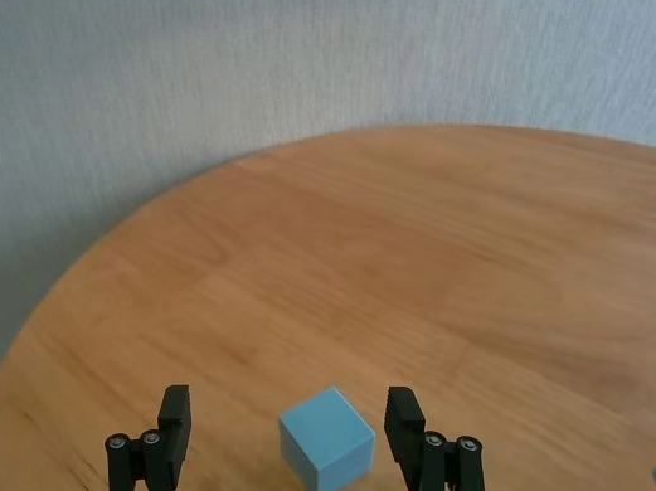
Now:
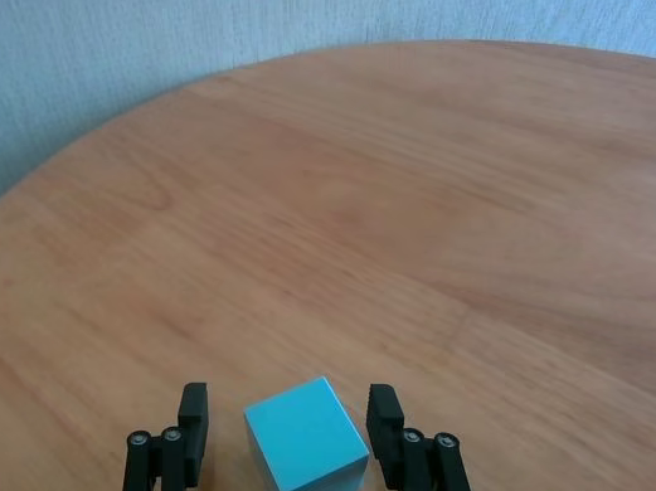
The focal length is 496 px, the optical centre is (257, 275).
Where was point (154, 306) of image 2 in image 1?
[217, 339]
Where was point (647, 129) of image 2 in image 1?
[622, 202]
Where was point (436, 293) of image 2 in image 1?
[444, 332]
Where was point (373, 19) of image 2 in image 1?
[390, 107]
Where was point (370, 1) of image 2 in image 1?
[388, 93]
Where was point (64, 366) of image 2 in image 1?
[149, 383]
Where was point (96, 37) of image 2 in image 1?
[163, 123]
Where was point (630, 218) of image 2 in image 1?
[604, 275]
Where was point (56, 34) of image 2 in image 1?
[132, 121]
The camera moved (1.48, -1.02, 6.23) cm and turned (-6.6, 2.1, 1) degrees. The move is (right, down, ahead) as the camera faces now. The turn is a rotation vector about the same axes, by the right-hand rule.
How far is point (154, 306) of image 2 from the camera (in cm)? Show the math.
Same point in image 1: (217, 339)
Lens distortion: small
Corrected for the turn = (217, 339) rotated by (6.6, -2.1, -1) degrees = (200, 282)
Parallax in x = 200 - 154 = 46 px
Pixels from centre = 200 - 257 = -57 px
Depth = (focal length * move right - pixels from centre * move ahead) / parallax = (496 * 1.48 - (-57) * 6.23) / 46 = (734.08 - (-355.11)) / 46 = 1089.19 / 46 = 23.7 cm
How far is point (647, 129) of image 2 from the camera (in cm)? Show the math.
Same point in image 1: (622, 202)
Lens distortion: small
Corrected for the turn = (622, 202) rotated by (6.6, -2.1, -1) degrees = (601, 139)
Parallax in x = 601 - 647 = -46 px
Pixels from centre = 601 - 257 = 344 px
Depth = (focal length * move right - pixels from centre * move ahead) / parallax = (496 * 1.48 - 344 * 6.23) / (-46) = (734.08 - 2143.12) / (-46) = -1409.04 / (-46) = 30.6 cm
